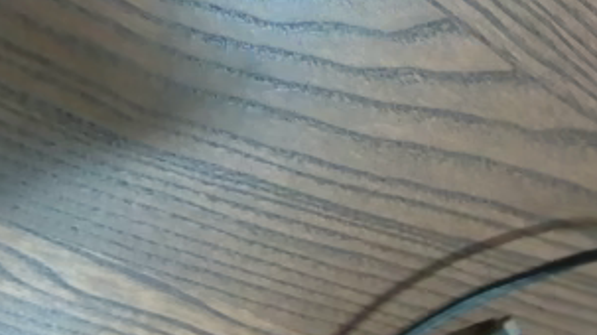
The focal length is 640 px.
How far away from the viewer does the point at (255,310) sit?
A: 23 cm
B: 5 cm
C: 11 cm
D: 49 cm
A
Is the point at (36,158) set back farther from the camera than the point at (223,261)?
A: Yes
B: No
B
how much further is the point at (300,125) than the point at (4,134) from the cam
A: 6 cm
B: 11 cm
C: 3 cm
C
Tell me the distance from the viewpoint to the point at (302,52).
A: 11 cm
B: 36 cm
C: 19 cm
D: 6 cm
C
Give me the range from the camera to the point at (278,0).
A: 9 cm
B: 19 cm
B
